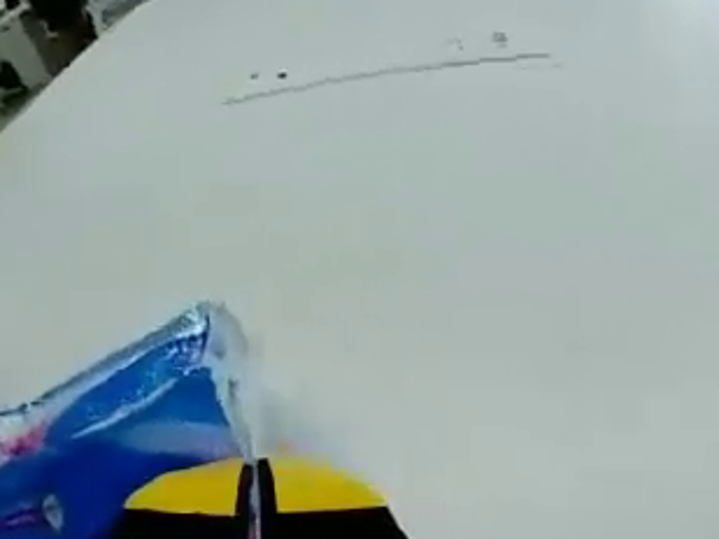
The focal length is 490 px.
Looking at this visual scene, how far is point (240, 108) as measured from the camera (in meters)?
0.407

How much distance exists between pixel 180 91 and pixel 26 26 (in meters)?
3.962

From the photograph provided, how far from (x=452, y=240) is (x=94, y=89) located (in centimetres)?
57.6

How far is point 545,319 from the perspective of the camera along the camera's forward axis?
0.208 meters

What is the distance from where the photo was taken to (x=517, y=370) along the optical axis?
0.643 feet

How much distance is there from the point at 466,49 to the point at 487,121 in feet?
0.370

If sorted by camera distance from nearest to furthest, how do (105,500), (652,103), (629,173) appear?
(105,500)
(629,173)
(652,103)

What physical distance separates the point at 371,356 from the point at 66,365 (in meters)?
0.179

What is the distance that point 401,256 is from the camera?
251mm

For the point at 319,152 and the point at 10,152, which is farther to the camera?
the point at 10,152

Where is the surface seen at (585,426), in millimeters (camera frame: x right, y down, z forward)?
(91, 61, 172)

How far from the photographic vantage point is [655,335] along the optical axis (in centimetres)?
18.7

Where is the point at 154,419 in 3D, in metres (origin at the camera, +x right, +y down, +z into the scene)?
(-0.056, 0.044, 0.127)

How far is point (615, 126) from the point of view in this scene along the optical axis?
278 millimetres

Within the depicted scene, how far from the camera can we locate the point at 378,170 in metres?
0.301

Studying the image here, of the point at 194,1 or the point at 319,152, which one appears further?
the point at 194,1

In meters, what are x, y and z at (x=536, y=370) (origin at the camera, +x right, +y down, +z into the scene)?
(0.075, 0.042, 0.193)

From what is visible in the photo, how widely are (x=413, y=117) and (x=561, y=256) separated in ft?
0.513

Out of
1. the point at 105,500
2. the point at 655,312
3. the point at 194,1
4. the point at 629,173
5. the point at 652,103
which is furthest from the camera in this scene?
the point at 194,1

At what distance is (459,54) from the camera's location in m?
0.378

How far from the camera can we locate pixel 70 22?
114.30 inches

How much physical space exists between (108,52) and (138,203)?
0.541 meters

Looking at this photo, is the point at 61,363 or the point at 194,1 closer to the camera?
the point at 61,363
